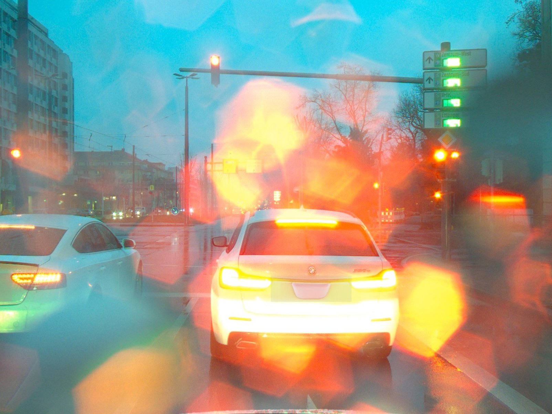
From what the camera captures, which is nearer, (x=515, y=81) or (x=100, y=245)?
(x=100, y=245)

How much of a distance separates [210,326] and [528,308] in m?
5.82

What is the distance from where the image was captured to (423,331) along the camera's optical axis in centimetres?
490

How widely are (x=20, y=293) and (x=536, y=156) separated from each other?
48.2 feet

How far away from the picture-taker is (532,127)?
51.9ft

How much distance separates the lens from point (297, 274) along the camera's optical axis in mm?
4866

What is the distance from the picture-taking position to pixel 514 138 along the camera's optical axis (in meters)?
16.0

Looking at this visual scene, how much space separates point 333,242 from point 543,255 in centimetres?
1363

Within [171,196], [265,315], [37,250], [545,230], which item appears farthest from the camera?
[171,196]

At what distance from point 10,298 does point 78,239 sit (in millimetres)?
775

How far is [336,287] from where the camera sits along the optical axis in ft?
16.0

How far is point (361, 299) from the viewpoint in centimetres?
487

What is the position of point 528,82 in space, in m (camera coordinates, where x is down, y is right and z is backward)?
(-3.33, 7.09, -15.71)

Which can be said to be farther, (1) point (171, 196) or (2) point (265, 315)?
(1) point (171, 196)

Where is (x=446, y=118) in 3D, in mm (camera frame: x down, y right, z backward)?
(-2462, 4978, -16335)

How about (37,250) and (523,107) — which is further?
(523,107)

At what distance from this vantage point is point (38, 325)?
494 centimetres

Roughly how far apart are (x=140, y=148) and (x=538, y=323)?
38852 mm

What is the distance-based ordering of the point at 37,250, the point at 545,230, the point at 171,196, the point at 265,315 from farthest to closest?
the point at 171,196, the point at 545,230, the point at 37,250, the point at 265,315

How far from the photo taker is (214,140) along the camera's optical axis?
225 ft

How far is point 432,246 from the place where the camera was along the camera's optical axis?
4876 millimetres

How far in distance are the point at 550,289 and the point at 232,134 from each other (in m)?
60.7

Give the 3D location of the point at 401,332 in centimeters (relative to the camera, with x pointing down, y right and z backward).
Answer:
(104, 109, -485)
